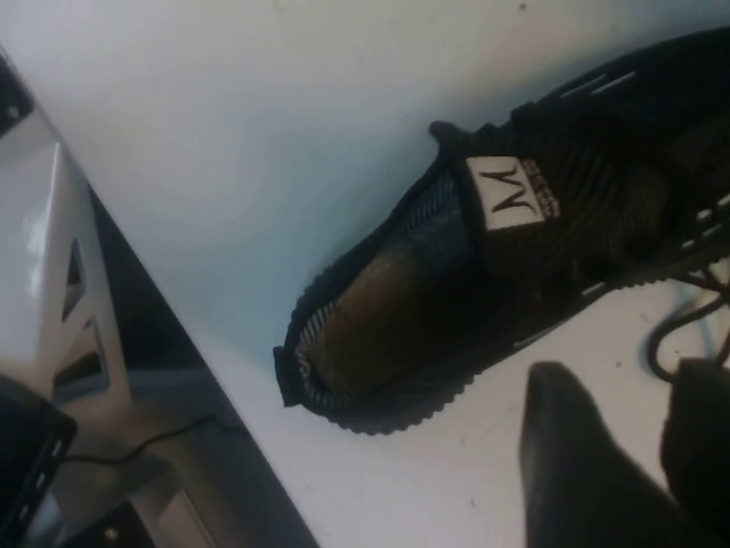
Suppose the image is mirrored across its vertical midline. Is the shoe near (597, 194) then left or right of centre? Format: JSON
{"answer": "left"}
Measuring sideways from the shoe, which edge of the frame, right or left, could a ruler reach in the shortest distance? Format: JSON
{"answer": "right"}
